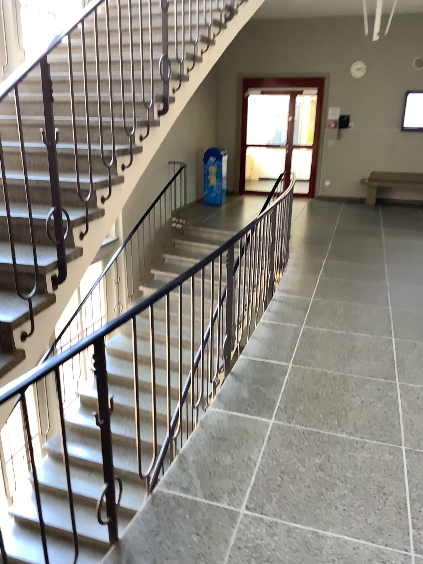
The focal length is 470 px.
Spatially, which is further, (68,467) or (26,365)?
(26,365)

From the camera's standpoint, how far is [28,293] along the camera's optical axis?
6.77ft

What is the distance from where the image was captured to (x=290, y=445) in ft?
8.01

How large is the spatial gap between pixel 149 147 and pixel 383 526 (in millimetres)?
2606

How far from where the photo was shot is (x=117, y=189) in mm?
2939

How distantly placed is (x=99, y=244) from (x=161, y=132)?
1.14 m

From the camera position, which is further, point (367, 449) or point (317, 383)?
point (317, 383)

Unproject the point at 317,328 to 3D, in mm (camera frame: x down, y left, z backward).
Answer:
(429, -871, -3828)

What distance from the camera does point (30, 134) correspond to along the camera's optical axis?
3051mm

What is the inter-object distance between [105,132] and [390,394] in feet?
8.08

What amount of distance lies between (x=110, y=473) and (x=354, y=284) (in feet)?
12.0

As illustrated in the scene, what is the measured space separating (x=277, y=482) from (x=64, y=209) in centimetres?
175

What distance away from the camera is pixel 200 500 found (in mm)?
2074

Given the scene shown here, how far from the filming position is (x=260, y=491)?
7.00ft

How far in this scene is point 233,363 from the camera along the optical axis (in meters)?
3.25

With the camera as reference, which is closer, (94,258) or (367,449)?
(367,449)

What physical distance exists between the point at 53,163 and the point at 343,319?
280cm

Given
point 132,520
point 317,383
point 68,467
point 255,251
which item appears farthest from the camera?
point 255,251

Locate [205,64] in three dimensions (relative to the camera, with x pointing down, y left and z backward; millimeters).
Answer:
(-1850, 50, -4090)

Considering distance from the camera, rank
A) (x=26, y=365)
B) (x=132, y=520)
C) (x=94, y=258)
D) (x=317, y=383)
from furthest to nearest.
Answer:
(x=317, y=383) > (x=94, y=258) > (x=26, y=365) > (x=132, y=520)

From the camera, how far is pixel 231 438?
98.0 inches

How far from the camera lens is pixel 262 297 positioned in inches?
147

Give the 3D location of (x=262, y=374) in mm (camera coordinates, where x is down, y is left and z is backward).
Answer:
(658, -343, -3121)
